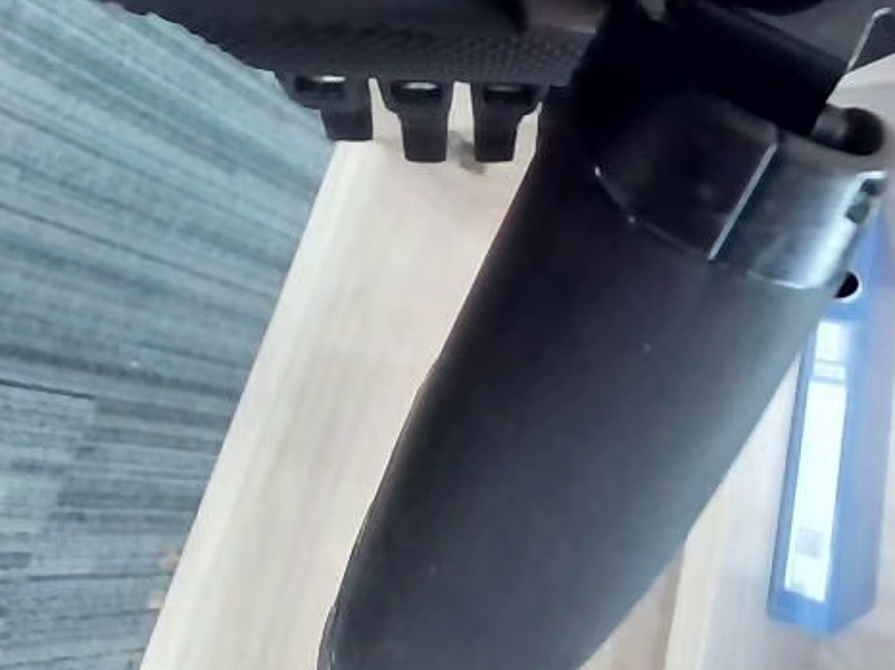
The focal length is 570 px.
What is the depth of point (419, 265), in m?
0.648
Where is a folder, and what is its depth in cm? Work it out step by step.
Location: (834, 473)
Edges: (817, 630), (866, 236)
Size in the image = √((866 - 817)² + (630 - 236)²) = 397 px
Physical size ≈ 26.1 cm
Depth = focal length · physical size / size in the image = 570 · 26.1 / 397 = 37.5 cm
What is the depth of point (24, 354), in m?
0.434
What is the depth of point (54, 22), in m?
0.440
